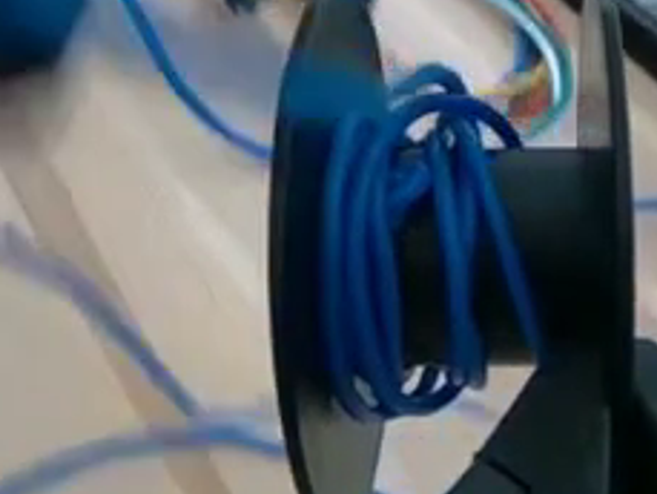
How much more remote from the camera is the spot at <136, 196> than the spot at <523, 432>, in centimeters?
23.8
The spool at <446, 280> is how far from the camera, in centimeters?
10.6
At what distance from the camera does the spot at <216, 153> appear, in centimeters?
33.7
